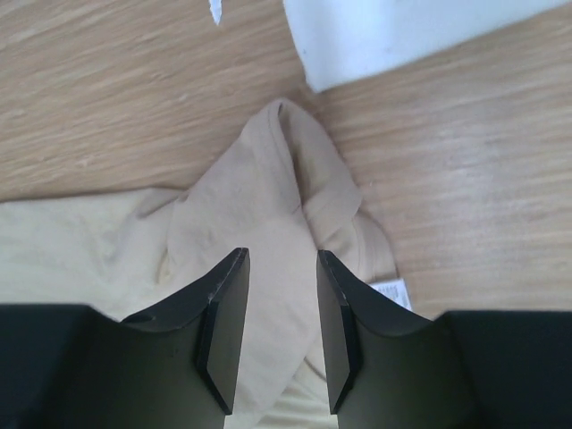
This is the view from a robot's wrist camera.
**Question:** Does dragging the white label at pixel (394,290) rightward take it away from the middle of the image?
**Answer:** yes

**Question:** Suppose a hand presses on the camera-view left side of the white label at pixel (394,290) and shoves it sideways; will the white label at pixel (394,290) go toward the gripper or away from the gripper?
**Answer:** away from the gripper

